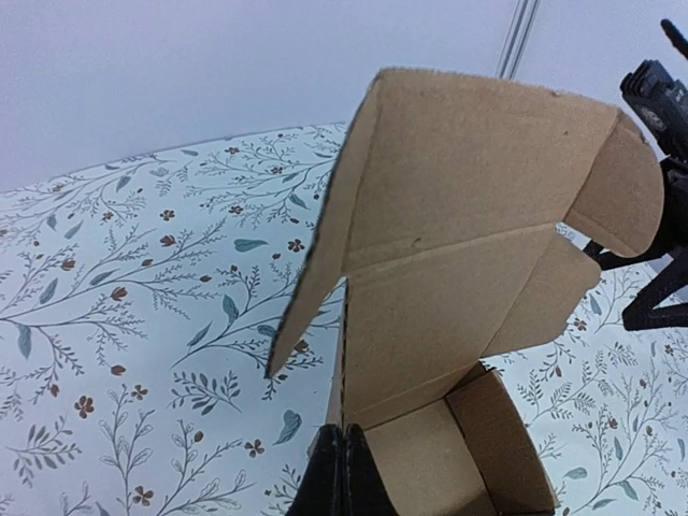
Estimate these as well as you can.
* **range to the surface at (526,100):** 8 centimetres
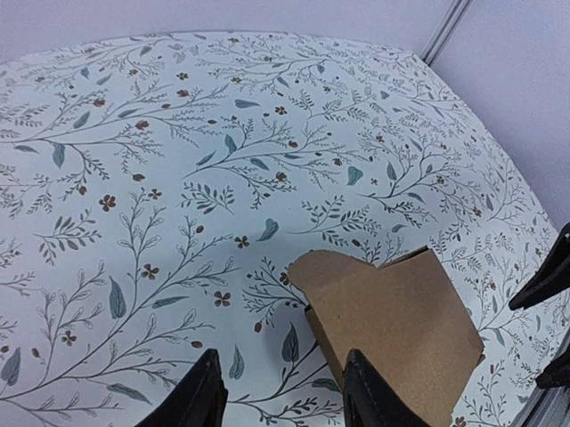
* **range to the surface at (493,256):** 34 centimetres
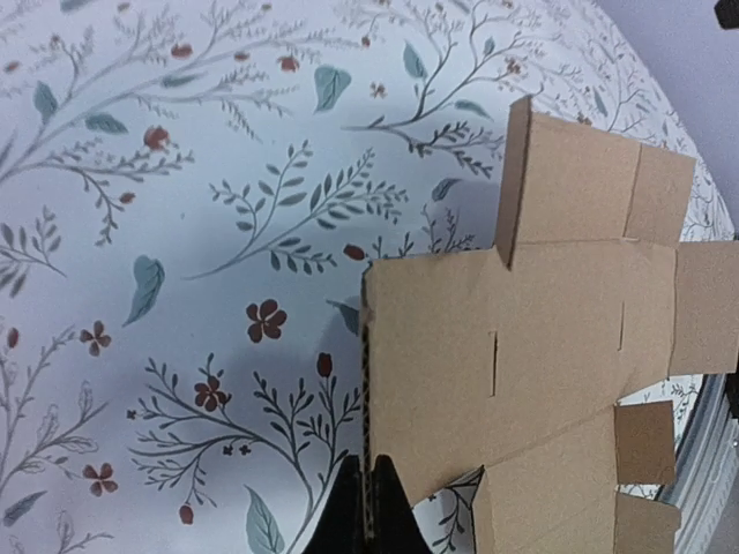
* **range to the surface at (59,201):** 13 centimetres
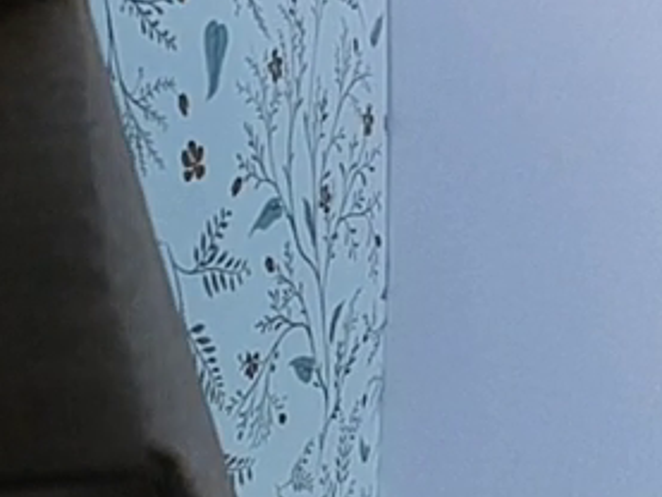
* **range to the surface at (283,402):** 41 centimetres
